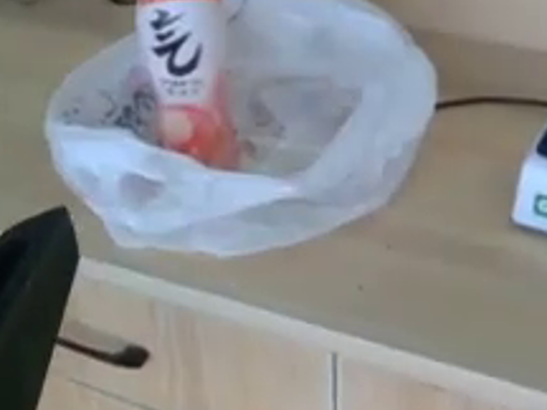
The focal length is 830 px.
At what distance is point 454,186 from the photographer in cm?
66.3

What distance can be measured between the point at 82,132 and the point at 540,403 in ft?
1.189

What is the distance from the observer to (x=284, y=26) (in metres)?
0.771

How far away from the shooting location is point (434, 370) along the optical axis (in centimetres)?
50.6

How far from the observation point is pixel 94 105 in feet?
2.229

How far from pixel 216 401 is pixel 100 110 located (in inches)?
9.76

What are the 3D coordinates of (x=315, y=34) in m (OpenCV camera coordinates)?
(0.040, -0.153, 0.764)

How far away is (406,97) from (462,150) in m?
0.100

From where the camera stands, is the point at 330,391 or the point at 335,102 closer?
the point at 330,391

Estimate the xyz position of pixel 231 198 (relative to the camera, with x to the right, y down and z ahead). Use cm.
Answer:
(-2.7, -0.3, 56.2)

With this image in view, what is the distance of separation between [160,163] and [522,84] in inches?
16.01

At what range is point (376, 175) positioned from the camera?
619mm

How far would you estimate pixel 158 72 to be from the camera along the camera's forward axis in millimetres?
612

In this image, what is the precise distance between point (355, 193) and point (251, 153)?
5.69 inches

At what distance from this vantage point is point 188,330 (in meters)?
0.599

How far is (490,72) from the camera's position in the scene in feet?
2.756

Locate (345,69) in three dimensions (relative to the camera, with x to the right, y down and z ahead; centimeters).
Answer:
(6.6, -12.0, 75.0)

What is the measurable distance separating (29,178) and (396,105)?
31.2 centimetres

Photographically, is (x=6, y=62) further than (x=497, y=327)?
Yes

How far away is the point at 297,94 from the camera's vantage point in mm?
773
